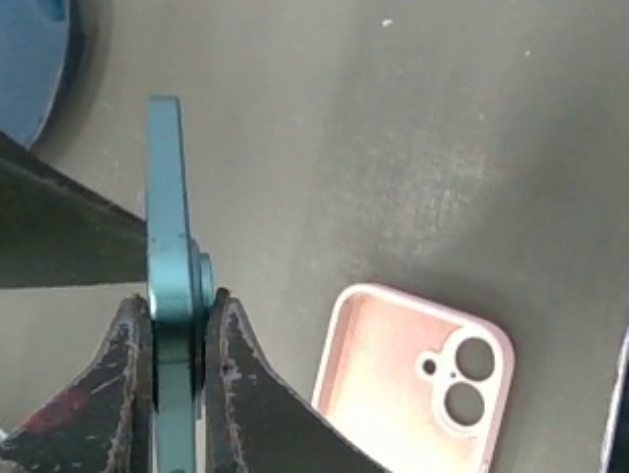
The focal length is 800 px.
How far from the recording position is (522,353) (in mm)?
301

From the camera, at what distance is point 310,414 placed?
9.3cm

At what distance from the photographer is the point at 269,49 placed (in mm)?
375

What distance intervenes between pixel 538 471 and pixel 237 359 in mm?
217

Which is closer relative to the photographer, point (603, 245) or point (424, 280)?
point (603, 245)

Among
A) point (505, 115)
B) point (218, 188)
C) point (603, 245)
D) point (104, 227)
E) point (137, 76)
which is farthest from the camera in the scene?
point (137, 76)

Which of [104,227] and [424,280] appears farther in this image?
[424,280]

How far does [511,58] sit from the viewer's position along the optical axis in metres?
0.306

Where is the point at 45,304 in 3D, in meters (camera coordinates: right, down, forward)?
(-0.165, 0.042, 0.476)

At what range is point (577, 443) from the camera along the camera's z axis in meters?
0.288

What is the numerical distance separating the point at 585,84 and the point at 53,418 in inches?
9.78

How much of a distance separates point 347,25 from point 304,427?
0.284 metres

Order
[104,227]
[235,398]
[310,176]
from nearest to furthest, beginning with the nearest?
[235,398], [104,227], [310,176]

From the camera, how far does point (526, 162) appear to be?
30.2 cm

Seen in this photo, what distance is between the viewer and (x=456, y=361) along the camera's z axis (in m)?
0.315

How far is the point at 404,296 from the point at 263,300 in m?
0.077

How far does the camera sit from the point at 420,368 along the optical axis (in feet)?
1.059

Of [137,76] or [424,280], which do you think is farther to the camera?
[137,76]

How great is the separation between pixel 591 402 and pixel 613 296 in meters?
0.037

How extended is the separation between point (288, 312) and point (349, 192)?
0.203 feet

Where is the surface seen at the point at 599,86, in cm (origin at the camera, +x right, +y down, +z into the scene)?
(9.7, -5.2, 28.7)

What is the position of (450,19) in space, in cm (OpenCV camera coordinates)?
(5.3, -8.6, 32.1)

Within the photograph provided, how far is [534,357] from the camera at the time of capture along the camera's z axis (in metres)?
0.298
